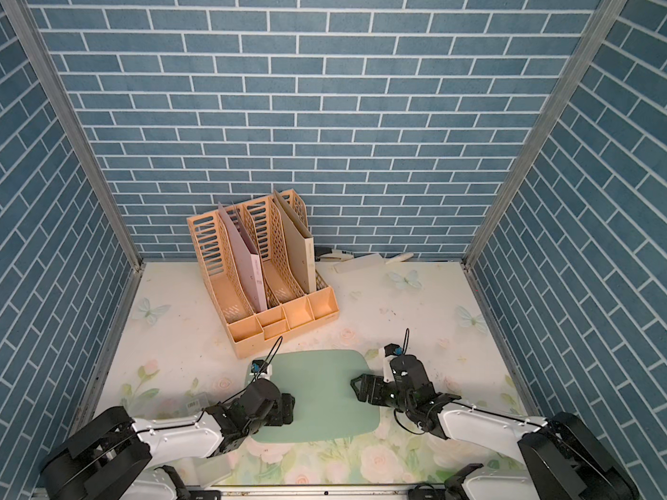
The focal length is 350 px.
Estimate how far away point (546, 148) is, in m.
0.92
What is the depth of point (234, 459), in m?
0.82
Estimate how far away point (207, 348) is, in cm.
101.3
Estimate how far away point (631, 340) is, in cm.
68.3
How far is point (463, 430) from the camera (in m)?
0.60
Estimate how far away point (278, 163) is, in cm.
98.8
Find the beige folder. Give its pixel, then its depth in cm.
(302, 245), 88.0 cm
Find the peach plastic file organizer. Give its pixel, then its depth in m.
(256, 255), 0.824 m
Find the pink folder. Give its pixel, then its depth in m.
(249, 260), 0.831 m
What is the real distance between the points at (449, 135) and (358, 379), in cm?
68.4
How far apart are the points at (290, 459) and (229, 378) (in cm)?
26.6
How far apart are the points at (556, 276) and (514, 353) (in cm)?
28.5
